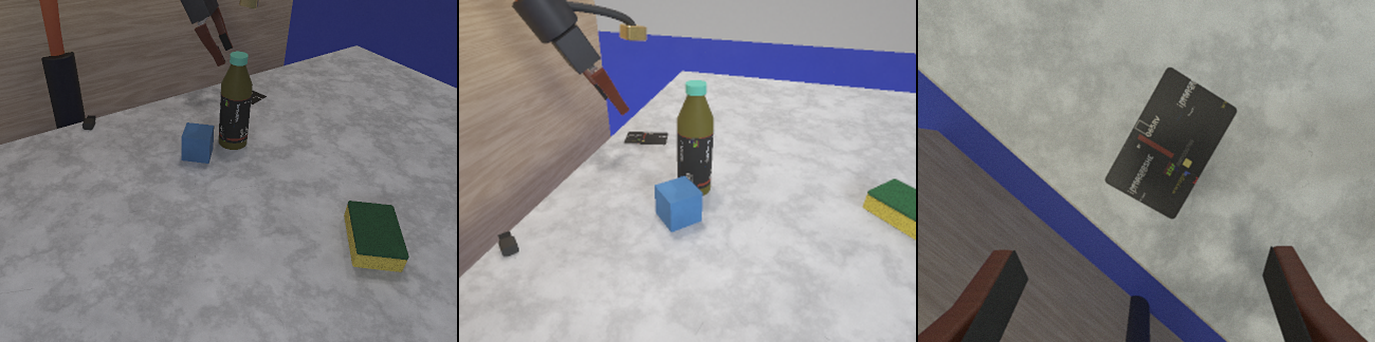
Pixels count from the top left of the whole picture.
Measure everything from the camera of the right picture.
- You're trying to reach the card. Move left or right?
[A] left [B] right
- [B] right
